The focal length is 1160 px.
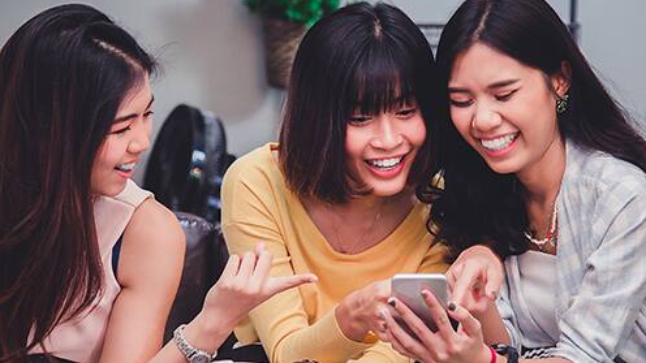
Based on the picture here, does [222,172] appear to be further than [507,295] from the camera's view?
Yes

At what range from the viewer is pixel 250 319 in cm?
225

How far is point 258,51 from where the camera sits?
4490 mm

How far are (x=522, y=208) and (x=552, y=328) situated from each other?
8.9 inches

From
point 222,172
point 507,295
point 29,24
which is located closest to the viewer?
point 29,24

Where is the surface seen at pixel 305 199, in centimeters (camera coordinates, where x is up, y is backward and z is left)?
(-3, -222, 3)

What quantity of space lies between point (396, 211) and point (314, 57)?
0.36 meters

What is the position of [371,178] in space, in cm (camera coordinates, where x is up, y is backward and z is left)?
(0, -210, -9)

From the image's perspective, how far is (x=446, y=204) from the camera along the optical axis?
86.1 inches

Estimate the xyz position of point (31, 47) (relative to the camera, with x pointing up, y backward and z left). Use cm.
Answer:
(21, -180, 45)

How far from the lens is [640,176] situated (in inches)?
78.3

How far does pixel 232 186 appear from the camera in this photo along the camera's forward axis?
222 centimetres

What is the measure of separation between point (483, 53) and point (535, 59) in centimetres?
9

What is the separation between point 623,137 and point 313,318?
26.2 inches

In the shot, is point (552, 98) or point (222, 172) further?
point (222, 172)

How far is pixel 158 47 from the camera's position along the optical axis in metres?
4.34

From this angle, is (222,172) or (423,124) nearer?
(423,124)

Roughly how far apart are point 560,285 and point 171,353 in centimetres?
70

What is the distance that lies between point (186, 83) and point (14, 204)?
8.58 feet

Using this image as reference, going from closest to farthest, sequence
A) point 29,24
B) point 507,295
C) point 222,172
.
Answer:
point 29,24, point 507,295, point 222,172

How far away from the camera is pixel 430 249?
2.23 meters

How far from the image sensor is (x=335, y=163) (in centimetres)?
209

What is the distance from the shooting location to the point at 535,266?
2.12 metres
